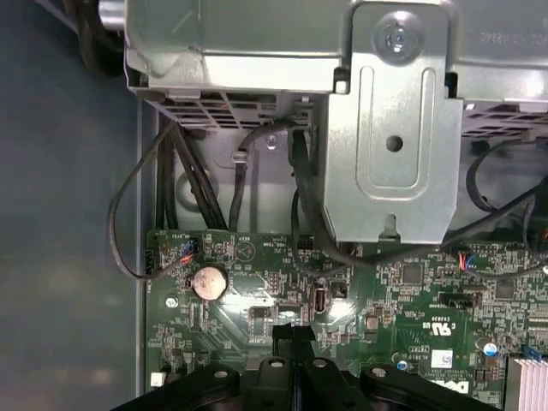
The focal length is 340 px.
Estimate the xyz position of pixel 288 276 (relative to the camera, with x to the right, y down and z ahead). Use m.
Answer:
(0.009, 0.041, 0.209)

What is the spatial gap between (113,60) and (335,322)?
183 millimetres

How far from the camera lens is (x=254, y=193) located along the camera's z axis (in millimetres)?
221

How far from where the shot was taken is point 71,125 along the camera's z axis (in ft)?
0.435

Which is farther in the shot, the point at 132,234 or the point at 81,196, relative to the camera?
the point at 132,234

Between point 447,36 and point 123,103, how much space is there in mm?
152

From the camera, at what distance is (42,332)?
11.9cm

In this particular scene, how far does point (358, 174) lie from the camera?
12.2 centimetres

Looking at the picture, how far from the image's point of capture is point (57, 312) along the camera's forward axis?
0.127 m

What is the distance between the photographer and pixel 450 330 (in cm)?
21.1

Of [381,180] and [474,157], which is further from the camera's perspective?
[474,157]

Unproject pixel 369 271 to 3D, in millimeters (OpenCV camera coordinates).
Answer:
(59, 38, 209)

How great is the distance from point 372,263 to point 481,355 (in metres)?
0.101

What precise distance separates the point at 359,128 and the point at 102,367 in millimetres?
162

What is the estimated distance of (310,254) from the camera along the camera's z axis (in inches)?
8.19

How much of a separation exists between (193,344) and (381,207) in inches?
5.99

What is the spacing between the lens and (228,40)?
11.9cm

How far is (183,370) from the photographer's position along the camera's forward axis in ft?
0.695

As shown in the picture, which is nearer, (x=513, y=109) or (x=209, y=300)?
(x=513, y=109)

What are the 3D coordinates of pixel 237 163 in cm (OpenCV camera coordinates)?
(-2.3, -2.9, 21.8)

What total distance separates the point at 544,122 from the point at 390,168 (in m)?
0.096

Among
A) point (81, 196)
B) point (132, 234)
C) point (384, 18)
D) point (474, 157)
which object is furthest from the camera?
point (474, 157)

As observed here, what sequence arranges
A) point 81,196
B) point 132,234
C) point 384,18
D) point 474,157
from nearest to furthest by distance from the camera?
point 384,18, point 81,196, point 132,234, point 474,157
